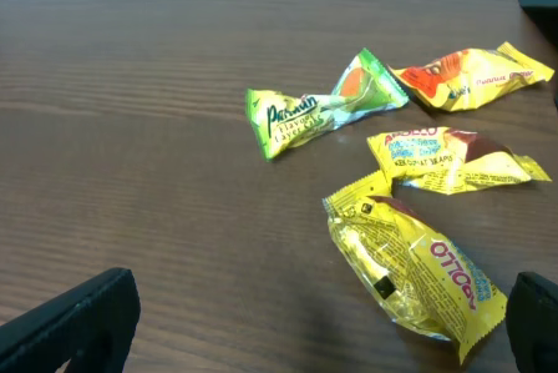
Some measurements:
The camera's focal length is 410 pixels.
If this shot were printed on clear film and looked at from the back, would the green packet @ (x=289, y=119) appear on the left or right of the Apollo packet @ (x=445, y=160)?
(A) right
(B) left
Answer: A
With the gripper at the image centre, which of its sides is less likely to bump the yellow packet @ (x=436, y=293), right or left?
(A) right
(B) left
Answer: B
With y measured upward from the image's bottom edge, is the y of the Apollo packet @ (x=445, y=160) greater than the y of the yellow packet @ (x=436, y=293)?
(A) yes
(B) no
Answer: A
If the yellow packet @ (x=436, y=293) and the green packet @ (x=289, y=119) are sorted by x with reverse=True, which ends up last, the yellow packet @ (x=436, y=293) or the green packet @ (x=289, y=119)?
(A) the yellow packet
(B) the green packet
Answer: B
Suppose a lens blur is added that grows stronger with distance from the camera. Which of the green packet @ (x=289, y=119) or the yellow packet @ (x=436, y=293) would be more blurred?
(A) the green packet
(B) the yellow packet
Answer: A
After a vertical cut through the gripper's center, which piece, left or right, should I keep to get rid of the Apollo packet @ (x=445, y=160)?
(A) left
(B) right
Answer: A
